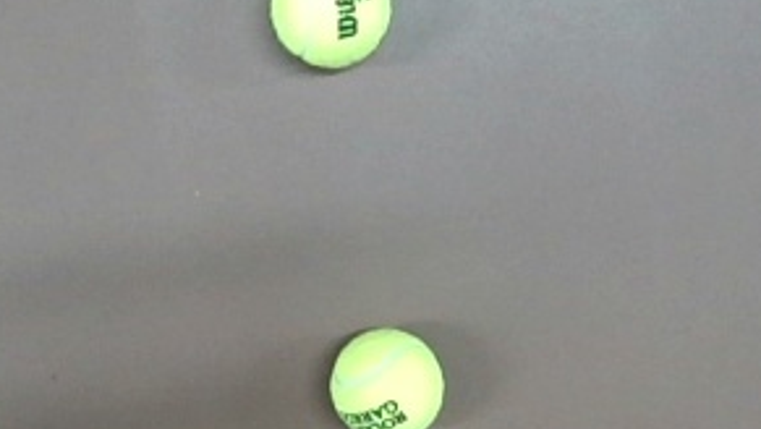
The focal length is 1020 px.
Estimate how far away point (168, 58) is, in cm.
61.3
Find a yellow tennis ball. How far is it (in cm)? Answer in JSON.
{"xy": [333, 9], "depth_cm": 55.1}
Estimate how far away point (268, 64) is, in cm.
61.5
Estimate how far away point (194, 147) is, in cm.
62.2
